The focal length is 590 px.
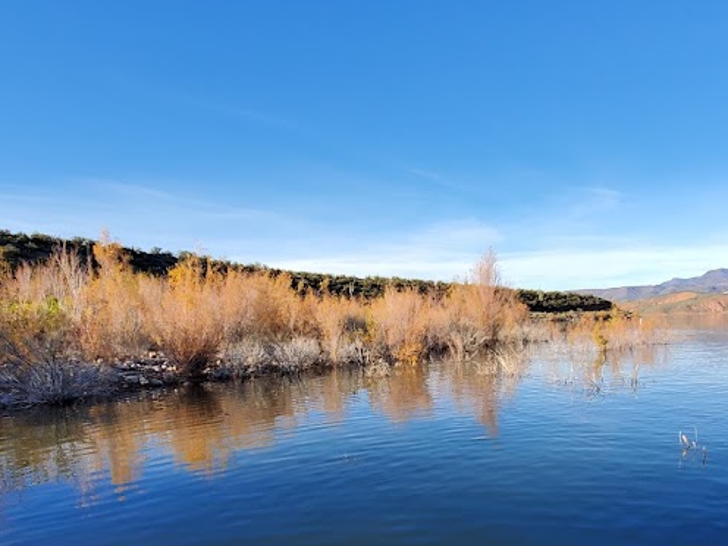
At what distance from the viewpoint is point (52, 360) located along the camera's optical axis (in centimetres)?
1891

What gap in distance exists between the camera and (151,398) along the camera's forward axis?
18775mm

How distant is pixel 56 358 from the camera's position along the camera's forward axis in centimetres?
1921

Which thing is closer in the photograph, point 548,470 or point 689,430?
point 548,470

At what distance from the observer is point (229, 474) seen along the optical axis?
9121mm

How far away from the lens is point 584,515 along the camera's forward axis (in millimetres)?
6283

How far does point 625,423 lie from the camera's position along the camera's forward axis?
11.2 m

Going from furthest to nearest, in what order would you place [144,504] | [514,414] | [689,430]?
[514,414] → [689,430] → [144,504]

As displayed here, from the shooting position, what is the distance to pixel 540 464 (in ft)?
28.1

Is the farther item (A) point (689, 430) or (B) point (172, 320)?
(B) point (172, 320)

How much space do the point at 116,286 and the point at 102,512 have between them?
58.7ft

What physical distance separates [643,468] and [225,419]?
9.90m

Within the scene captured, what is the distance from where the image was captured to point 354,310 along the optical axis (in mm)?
30780

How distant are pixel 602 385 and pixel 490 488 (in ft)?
33.8

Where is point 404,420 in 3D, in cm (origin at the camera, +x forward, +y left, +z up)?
(1283, -94, -341)

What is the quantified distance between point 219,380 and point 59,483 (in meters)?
13.9

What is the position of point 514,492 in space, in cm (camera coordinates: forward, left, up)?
(732, -202, -296)

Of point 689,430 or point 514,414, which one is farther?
point 514,414

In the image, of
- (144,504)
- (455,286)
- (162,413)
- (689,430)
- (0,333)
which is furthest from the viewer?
(455,286)

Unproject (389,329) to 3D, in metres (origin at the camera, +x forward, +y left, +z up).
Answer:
(27.55, -1.32, -2.91)

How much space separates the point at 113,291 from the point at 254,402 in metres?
9.81

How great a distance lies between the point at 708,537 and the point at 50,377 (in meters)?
18.5

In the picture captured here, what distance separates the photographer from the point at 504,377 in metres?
19.1
